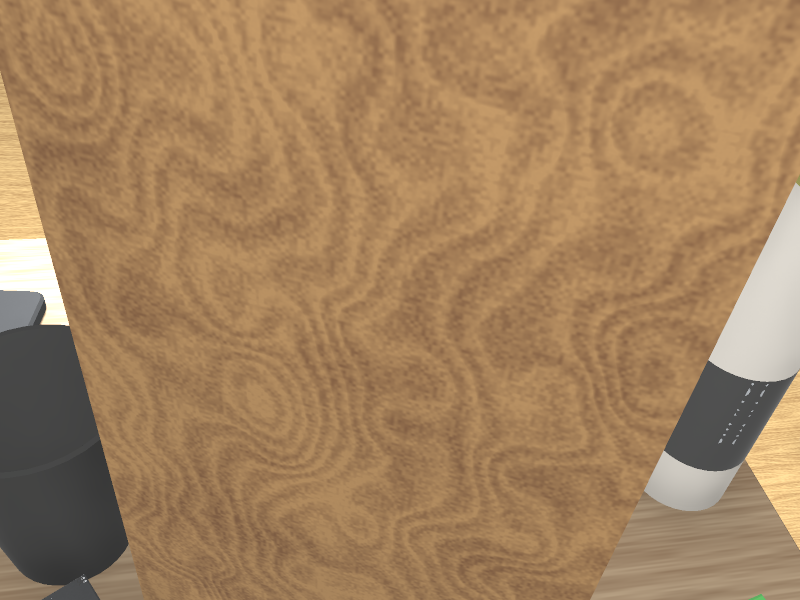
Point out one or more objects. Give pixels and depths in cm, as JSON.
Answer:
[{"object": "cup", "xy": [68, 492], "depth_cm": 34.6}]

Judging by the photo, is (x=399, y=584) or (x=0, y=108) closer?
(x=399, y=584)

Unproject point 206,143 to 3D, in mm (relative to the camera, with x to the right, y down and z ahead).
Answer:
(-46, -37, 187)

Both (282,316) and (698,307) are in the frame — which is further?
(282,316)

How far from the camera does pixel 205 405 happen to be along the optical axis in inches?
10.01

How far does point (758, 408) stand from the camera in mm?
410

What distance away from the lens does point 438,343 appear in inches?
8.18

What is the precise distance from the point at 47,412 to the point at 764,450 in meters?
1.424

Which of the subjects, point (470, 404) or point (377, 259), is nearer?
point (377, 259)

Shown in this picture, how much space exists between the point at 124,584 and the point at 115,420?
6.94 inches

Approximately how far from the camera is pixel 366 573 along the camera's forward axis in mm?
293

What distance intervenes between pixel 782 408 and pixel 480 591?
4.974ft

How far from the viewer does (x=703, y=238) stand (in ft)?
0.547

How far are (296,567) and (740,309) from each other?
24.1cm

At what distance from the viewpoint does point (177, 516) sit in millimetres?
306

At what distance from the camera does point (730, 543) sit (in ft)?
1.501

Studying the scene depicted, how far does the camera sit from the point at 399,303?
0.203 meters

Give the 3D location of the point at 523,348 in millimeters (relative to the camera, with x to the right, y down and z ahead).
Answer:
(31, 12, 200)
